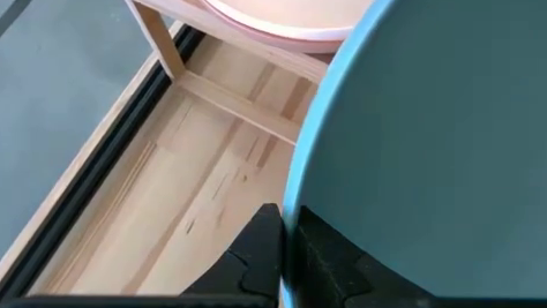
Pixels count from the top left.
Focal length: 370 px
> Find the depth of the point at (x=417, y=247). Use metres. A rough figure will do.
Around 0.13m
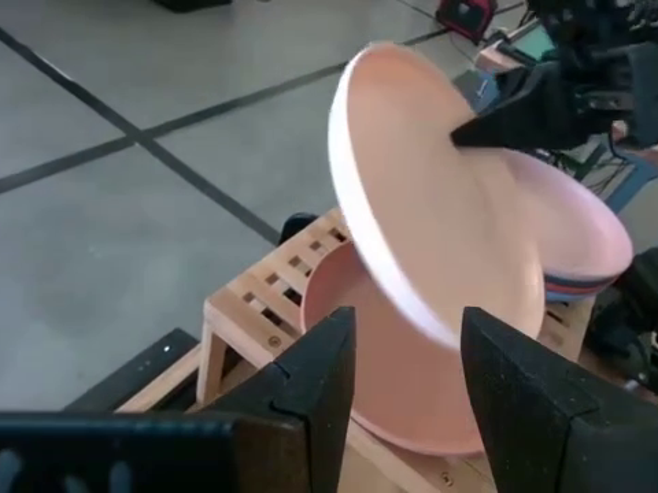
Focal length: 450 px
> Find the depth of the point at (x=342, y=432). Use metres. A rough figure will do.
Around 0.08m
